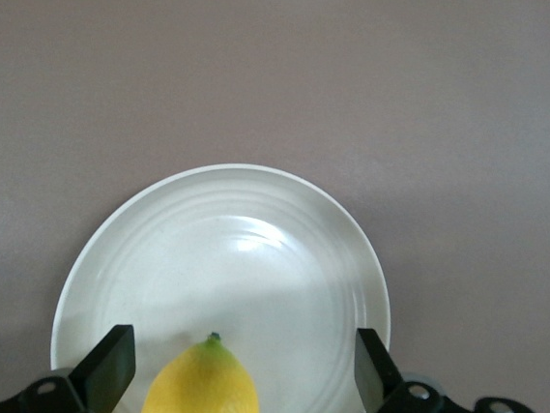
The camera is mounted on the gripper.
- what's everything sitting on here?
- It's a plain, smooth greyish-brown surface.
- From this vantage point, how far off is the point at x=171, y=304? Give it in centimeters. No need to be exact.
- 22 cm
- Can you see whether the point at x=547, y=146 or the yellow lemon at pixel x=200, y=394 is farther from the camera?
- The point at x=547, y=146
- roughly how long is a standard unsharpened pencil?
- About 19 cm.
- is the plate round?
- Yes, the plate is round.
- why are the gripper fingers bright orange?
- They're not orange, they're black.
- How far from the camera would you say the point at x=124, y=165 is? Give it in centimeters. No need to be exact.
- 22 cm
